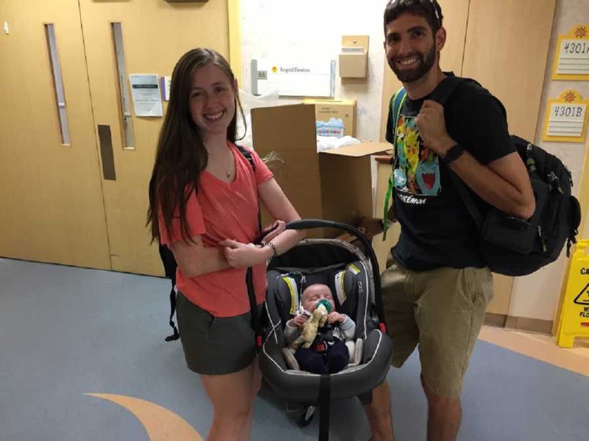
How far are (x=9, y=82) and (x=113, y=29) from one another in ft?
3.30

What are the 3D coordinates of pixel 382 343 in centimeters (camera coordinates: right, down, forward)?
(25, 35, 120)

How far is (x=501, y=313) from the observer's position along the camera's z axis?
2758mm

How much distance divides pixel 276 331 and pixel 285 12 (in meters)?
2.17

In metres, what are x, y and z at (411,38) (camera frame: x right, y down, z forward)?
(0.34, -0.52, 1.22)

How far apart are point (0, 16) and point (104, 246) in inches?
73.9

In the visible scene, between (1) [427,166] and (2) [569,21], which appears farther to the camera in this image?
(2) [569,21]

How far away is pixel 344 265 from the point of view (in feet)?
5.63

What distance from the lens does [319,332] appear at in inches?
55.6

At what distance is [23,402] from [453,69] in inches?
114

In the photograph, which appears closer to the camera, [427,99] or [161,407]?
[427,99]

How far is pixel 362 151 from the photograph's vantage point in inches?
68.6

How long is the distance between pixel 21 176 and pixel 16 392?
207 centimetres

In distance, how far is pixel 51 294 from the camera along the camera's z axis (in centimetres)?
311

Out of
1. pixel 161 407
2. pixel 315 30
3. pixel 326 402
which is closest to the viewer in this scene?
pixel 326 402

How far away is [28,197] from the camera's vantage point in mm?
3576

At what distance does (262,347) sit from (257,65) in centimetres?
216

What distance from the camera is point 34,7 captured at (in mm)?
3088

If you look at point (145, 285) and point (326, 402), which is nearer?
point (326, 402)

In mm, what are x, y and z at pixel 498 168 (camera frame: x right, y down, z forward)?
(541, -137, 1132)

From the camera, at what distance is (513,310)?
2736mm

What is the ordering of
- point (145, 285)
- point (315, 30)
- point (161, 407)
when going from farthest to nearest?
point (145, 285), point (315, 30), point (161, 407)

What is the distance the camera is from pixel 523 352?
8.20 ft
